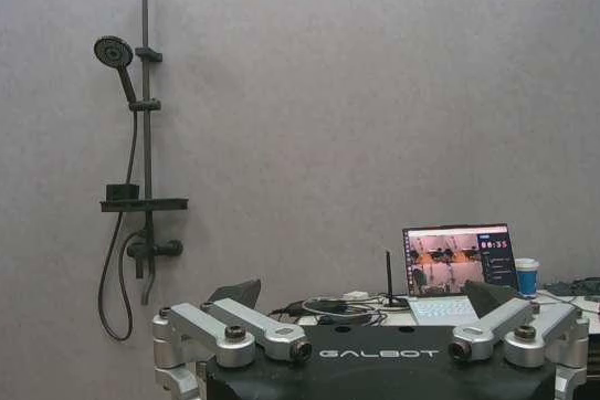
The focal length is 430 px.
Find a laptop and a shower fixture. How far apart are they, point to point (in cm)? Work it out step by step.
Laptop: pixel (456, 263), depth ≈ 137.3 cm
Shower fixture: pixel (147, 147), depth ≈ 156.2 cm
Offset across the image ≈ 114.0 cm
Depth offset = 156.2 − 137.3 = 18.9 cm
Distance = √(offset across the image² + depth offset²) = √(114.0² + 18.9²) = 115.6 cm
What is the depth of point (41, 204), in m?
1.619
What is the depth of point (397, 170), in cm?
159.8
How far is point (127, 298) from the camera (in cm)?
158.8
